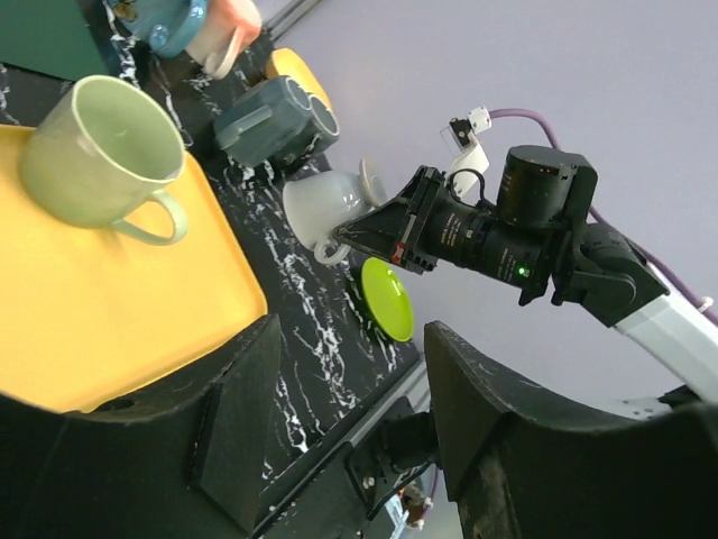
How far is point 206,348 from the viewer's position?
0.403m

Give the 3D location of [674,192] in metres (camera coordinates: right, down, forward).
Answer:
(0.482, -0.124, 0.663)

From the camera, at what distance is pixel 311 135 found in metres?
0.628

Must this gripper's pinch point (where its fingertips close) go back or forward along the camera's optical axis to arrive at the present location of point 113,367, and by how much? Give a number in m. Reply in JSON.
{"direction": "forward", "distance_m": 0.175}

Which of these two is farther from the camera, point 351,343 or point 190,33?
point 351,343

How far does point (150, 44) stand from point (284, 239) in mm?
275

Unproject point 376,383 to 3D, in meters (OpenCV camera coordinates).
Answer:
(0.023, 0.158, 0.631)

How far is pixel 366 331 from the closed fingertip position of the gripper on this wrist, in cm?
52.5

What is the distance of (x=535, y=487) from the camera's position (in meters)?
0.061

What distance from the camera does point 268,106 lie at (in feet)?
1.720

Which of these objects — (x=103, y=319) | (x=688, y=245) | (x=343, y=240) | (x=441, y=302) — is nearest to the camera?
(x=103, y=319)

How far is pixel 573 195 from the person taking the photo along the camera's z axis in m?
0.346

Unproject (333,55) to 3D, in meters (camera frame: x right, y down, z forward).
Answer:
(-0.053, -0.430, 0.858)

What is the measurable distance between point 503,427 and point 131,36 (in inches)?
23.63

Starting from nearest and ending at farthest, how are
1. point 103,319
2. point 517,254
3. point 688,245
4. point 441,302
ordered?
1. point 103,319
2. point 517,254
3. point 688,245
4. point 441,302

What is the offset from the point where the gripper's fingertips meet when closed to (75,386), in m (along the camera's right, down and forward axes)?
(-0.193, 0.058, 0.147)

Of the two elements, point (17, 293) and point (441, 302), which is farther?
point (441, 302)

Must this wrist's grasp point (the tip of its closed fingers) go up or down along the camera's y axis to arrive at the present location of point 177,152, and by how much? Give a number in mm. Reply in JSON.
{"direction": "up", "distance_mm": 119}

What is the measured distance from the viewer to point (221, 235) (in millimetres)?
481

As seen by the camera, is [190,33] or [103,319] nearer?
[103,319]

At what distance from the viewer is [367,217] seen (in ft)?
1.496

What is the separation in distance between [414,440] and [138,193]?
409mm

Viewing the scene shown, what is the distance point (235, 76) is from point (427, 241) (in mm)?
445

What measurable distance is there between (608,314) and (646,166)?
1.410 ft

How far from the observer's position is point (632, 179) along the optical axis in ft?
2.245

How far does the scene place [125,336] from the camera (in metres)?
0.342

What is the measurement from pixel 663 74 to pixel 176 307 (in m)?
0.746
